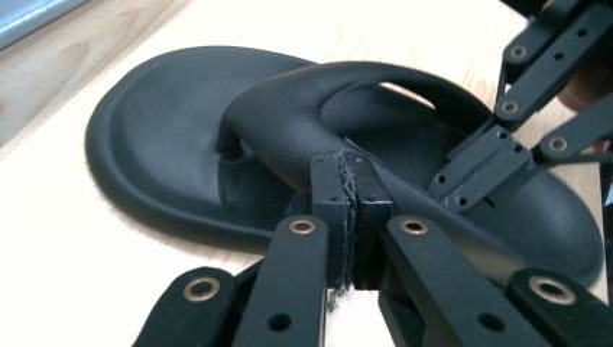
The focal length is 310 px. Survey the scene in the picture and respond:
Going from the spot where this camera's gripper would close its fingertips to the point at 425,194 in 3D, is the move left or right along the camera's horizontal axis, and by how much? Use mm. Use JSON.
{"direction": "right", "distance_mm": 30}

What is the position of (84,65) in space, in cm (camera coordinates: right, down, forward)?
(-11.5, -5.6, 16.1)

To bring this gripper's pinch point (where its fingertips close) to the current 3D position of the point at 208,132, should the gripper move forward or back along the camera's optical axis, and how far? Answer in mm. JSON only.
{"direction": "forward", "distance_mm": 39}

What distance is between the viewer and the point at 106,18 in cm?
17.7

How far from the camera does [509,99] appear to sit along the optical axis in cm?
12.1

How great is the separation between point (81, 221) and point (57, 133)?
0.148 ft

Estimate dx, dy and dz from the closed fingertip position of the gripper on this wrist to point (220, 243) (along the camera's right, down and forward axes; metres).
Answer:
(-0.045, 0.027, 0.018)

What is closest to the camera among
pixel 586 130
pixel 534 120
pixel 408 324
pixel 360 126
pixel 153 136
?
pixel 408 324

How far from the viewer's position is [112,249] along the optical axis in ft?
0.426

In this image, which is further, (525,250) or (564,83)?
(525,250)

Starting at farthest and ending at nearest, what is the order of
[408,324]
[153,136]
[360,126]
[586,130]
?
1. [360,126]
2. [153,136]
3. [586,130]
4. [408,324]

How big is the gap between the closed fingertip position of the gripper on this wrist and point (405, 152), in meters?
0.073

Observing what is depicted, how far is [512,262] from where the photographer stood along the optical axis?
0.106m

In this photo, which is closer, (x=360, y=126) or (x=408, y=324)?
(x=408, y=324)

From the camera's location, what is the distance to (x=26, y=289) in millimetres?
116

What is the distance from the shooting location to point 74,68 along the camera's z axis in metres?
0.158

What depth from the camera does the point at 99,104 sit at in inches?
5.57

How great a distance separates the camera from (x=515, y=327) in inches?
1.77

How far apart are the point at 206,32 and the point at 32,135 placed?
0.356ft

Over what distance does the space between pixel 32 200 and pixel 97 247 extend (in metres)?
0.033

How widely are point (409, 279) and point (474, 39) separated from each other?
0.309 metres

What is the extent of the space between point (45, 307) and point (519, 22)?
453 millimetres

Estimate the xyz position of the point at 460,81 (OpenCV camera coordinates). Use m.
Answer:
(0.127, -0.076, 0.257)

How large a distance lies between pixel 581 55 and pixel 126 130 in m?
0.179

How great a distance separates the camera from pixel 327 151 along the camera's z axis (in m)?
0.102

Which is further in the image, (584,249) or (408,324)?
(584,249)

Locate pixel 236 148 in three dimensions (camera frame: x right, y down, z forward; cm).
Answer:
(-3.2, -1.2, 14.3)
